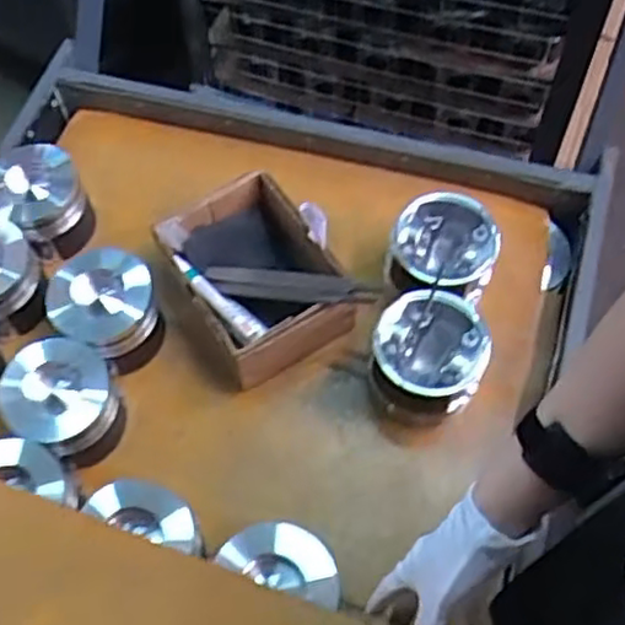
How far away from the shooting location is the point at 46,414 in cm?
78.9

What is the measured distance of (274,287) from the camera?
887mm

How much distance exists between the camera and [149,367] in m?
0.910

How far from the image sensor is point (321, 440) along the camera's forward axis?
867 millimetres

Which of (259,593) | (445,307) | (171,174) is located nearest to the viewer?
(259,593)

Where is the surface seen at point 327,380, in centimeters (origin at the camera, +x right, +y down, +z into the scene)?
(1.5, 7.6, 90.6)

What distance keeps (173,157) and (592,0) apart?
611 millimetres

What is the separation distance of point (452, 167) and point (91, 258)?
446 millimetres

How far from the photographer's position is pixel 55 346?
826 millimetres

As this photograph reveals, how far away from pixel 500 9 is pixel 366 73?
29.1 centimetres

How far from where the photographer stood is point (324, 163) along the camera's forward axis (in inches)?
40.42

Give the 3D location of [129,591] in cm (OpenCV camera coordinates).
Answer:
(-15.9, 24.2, 68.5)

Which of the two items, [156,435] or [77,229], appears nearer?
[156,435]

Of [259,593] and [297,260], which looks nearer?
[259,593]

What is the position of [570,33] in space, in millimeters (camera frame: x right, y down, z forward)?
(372, -406, 1211)

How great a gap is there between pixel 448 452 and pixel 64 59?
71.5 cm

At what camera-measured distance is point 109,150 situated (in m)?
1.074

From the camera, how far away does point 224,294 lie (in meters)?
0.933

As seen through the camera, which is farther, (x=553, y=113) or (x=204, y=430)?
(x=553, y=113)

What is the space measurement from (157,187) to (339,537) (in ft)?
1.743

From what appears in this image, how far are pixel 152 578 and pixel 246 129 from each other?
23.60 inches

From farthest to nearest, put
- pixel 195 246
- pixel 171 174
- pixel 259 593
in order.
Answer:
pixel 171 174 → pixel 195 246 → pixel 259 593

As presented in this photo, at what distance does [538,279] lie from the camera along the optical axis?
1016 mm
